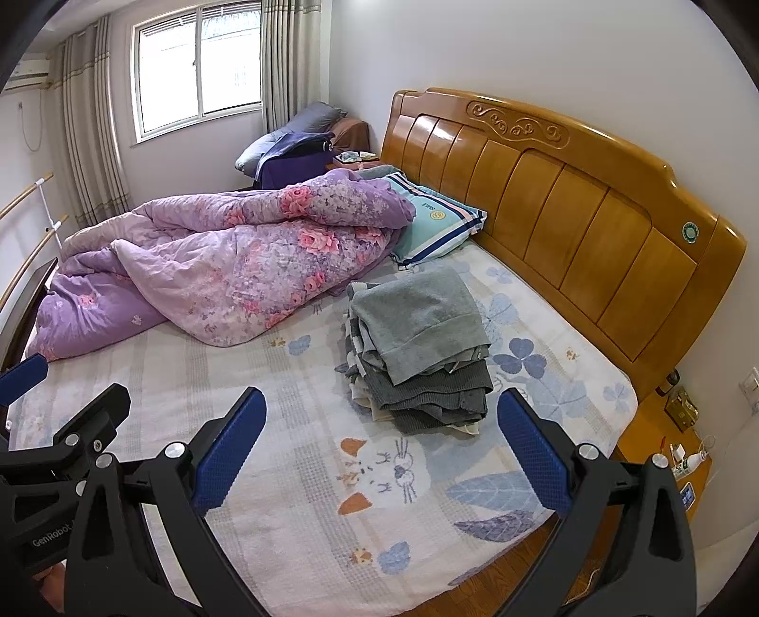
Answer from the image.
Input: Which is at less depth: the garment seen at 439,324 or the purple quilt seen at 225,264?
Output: the garment
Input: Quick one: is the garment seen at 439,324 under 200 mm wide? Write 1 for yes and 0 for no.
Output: 0
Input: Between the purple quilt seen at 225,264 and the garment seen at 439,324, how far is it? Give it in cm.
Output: approximately 63.4 cm
